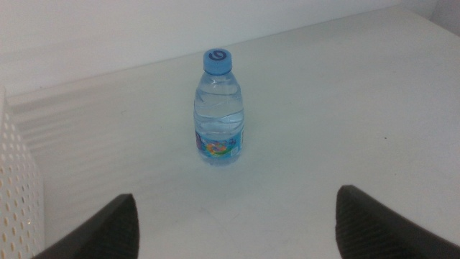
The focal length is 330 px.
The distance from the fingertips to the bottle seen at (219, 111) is 28.4 centimetres.
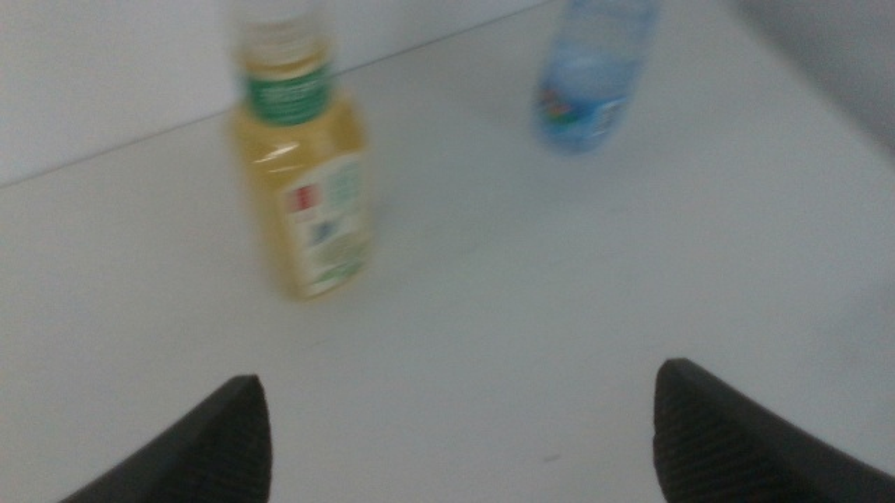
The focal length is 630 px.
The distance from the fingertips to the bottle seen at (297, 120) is 21.2 centimetres.
